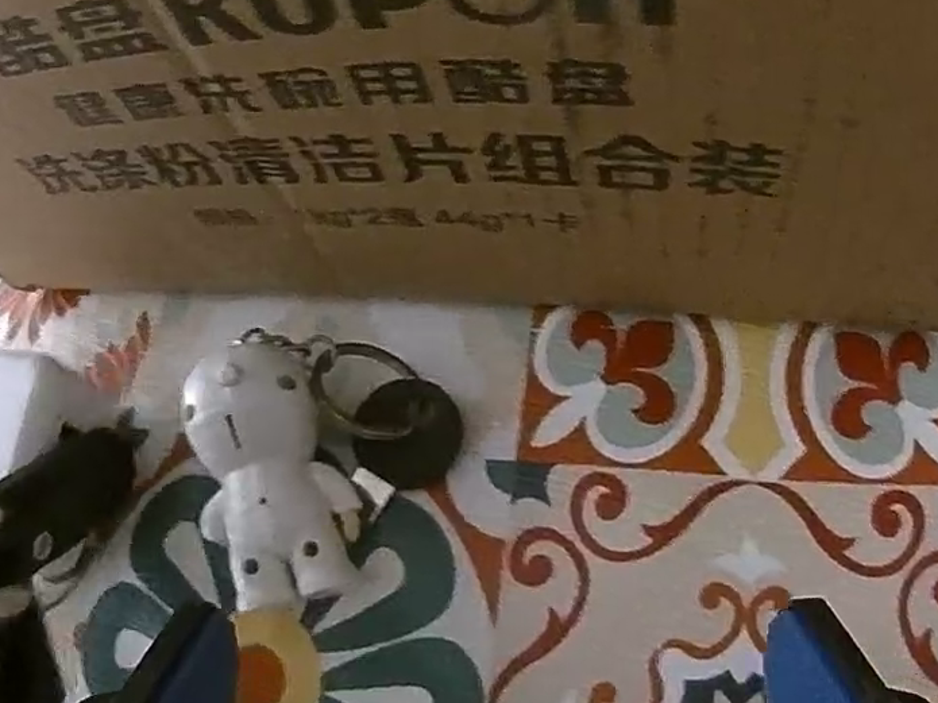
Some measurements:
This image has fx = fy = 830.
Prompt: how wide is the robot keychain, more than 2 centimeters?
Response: yes

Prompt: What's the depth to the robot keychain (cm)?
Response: approx. 14.5 centimeters

